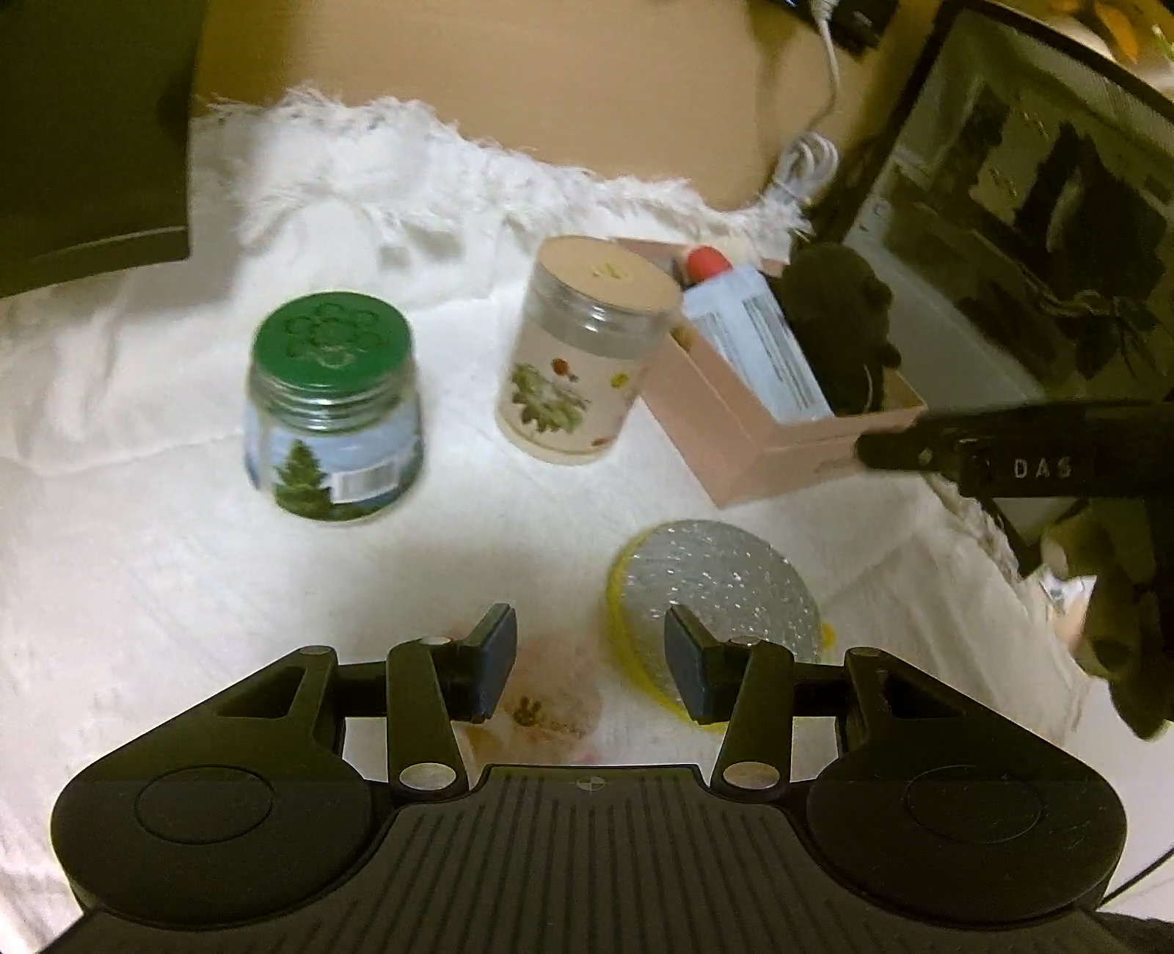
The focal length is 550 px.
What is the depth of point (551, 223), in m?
0.365
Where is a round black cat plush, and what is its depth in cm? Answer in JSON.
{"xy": [829, 293], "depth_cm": 30.8}
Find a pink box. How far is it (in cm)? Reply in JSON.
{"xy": [739, 452], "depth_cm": 28.5}
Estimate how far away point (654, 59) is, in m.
0.329
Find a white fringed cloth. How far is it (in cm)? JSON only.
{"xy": [152, 581], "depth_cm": 17.5}
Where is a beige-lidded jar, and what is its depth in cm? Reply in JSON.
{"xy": [601, 310], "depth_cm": 22.4}
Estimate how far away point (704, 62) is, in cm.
34.3
